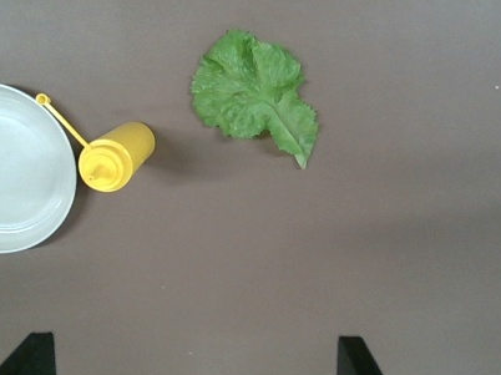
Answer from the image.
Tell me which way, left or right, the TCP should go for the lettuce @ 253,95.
right
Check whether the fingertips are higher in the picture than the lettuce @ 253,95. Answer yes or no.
No.
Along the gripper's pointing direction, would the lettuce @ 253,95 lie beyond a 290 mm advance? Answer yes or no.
Yes.
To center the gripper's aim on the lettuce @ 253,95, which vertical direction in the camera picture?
up
